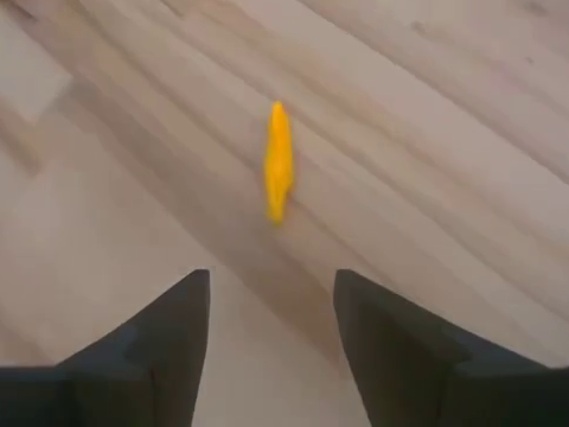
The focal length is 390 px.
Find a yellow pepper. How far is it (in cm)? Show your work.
Position in the image: (280, 172)
Opposite edges: (279, 101), (279, 222)
Apparent span = 222 - 101 = 121 px
Physical span: about 6.6 cm
Depth = focal length * physical span / apparent span = 390 * 6.6 / 121 = 21.3 cm
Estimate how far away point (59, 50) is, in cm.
24.5
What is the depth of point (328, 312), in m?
0.20
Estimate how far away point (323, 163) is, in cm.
20.7
